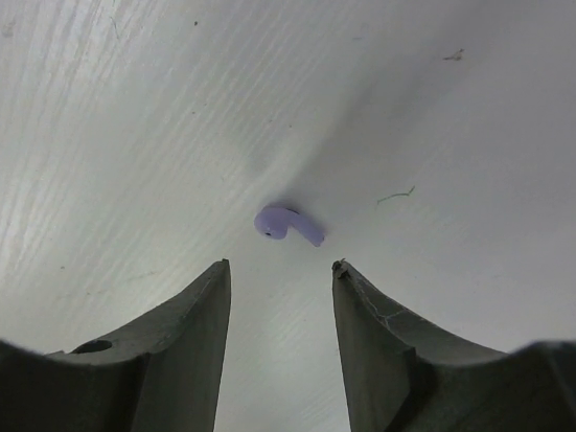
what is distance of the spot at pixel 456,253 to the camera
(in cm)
roughly 19.3 centimeters
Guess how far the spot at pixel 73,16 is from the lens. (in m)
roughly 0.142 meters
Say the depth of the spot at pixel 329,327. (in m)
roughly 0.226 meters
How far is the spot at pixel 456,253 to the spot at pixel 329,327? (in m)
roughly 0.079 meters
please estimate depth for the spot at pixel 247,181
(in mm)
roughly 176 millimeters
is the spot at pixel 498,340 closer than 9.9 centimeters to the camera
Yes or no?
no
